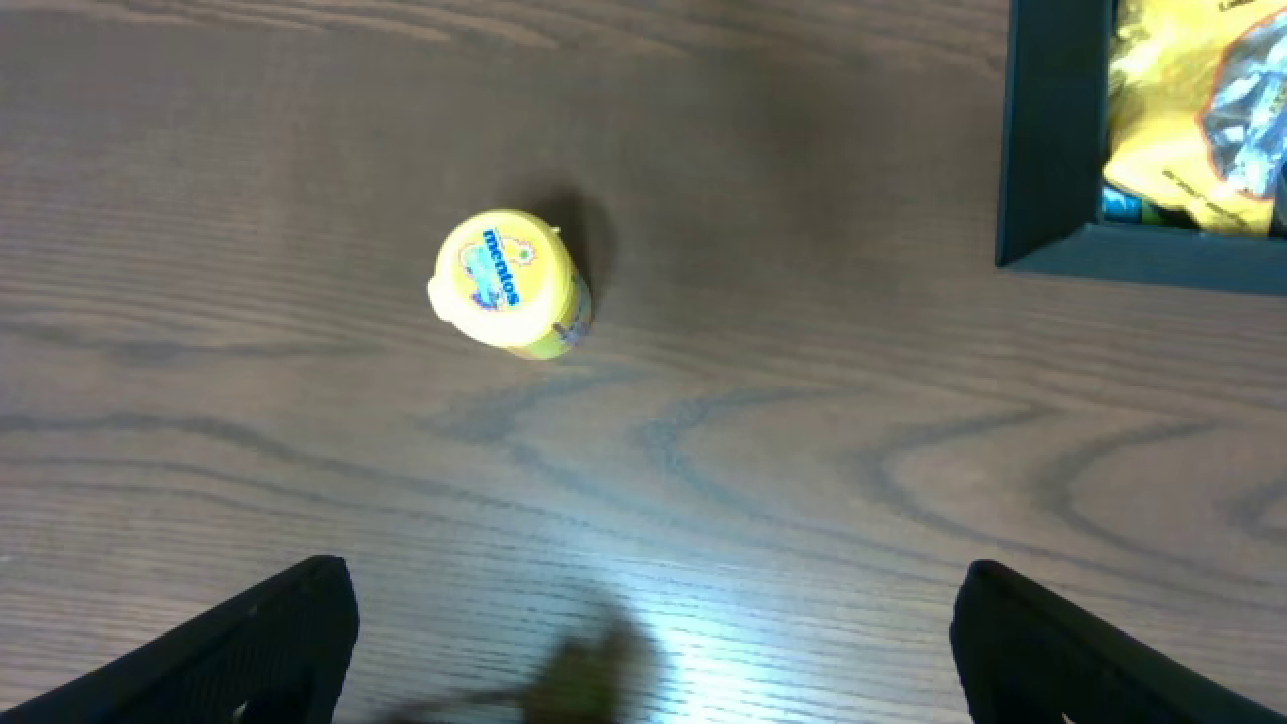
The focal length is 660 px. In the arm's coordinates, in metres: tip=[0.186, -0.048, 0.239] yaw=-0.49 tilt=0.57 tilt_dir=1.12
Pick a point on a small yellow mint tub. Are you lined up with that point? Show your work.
Small yellow mint tub: pixel (507, 284)
Going straight down, the gripper lands at: (656, 481)
Offset right in the image: about -0.060 m
Offset up in the image: about 0.083 m
Image right, in the arm's axes = (cos(yaw), sin(yaw)) = (cos(-0.49), sin(-0.49)) = (0.882, -0.471)
Image up, in the arm's axes = (-sin(yaw), cos(yaw)) = (0.471, 0.882)
Move = offset right * image right + offset up * image up = -0.060 * (0.882, -0.471) + 0.083 * (0.471, 0.882) = (-0.014, 0.101) m
New position = tip + move = (0.186, -0.048) + (-0.014, 0.101) = (0.172, 0.053) m
Length of the move = sqrt((-0.014)^2 + 0.101^2) = 0.102 m
Lined up (within 0.02 m)? 0.102 >= 0.02, so no
